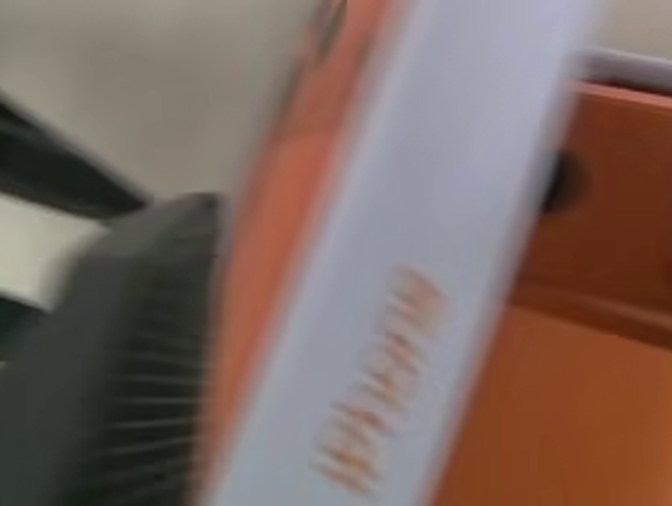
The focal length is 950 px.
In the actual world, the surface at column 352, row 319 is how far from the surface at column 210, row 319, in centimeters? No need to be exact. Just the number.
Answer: 3
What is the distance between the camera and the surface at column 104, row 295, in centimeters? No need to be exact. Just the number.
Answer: 8
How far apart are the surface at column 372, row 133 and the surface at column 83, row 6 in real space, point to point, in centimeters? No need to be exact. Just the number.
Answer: 18
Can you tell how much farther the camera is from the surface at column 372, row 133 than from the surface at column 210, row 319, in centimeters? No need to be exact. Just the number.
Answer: 3
